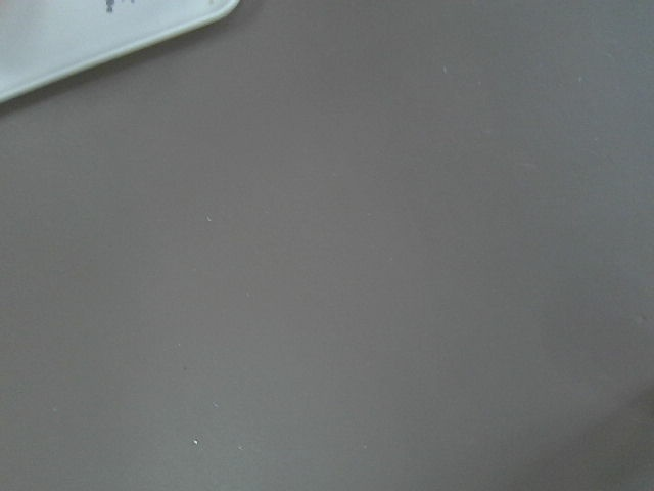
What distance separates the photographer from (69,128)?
384 mm

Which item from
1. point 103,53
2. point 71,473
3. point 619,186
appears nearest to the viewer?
point 619,186

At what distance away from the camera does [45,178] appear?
39.0 centimetres

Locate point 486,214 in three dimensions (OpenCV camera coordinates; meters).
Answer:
(0.118, -0.025, 0.351)

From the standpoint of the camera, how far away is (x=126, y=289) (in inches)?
15.32

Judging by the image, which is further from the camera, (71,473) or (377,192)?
(71,473)

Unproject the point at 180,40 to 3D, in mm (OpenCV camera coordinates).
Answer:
(-114, -161, 368)

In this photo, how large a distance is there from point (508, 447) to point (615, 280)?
14.7 cm

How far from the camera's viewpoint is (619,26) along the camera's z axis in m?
0.331

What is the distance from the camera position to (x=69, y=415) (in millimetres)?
404

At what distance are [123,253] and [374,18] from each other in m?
0.268

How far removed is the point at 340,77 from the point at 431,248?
0.476ft

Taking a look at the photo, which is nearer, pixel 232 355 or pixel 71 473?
pixel 232 355

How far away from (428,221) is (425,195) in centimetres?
1.9

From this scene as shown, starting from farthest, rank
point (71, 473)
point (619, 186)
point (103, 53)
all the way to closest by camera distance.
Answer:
point (71, 473) > point (103, 53) > point (619, 186)

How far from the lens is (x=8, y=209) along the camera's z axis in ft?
1.300

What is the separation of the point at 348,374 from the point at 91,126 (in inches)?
11.24

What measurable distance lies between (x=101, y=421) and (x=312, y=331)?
0.198 metres

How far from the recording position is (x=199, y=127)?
372 mm

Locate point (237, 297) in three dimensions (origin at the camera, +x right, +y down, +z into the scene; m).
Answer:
(-0.072, 0.039, 0.378)

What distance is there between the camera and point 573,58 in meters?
0.336

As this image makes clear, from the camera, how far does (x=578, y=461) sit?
0.355m
